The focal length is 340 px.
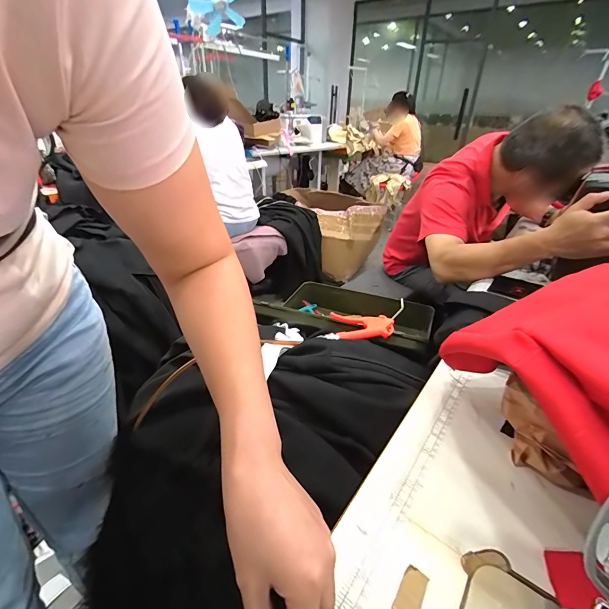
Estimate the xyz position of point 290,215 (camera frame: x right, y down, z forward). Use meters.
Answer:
(-0.089, -0.556, 2.126)

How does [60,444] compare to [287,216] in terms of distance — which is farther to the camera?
[287,216]

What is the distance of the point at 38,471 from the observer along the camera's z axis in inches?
18.71

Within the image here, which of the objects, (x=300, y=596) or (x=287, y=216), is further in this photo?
(x=287, y=216)

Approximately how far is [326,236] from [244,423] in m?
2.255

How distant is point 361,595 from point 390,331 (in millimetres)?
464

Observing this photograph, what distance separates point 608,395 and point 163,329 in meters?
1.405

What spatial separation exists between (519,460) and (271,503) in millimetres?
304

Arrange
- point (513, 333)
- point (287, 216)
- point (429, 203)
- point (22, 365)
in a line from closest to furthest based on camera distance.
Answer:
point (513, 333)
point (22, 365)
point (429, 203)
point (287, 216)

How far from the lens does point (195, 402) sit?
1.953ft

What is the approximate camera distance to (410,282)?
4.297ft

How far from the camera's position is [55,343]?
44.1 cm

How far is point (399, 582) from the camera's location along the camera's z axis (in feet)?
0.941

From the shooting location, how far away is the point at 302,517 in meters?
0.242

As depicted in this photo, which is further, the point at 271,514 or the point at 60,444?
the point at 60,444

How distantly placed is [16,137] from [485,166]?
105.1 cm

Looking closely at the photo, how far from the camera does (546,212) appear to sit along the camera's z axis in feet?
3.806

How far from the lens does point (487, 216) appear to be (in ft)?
3.465

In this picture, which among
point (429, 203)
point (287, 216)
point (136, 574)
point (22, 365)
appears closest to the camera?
point (22, 365)

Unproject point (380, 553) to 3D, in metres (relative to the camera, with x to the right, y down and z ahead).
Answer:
(0.068, 0.222, 0.305)

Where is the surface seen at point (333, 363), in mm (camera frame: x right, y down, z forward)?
(49, 100, 581)

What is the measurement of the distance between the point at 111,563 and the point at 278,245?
1.673 metres

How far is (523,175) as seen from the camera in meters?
0.931
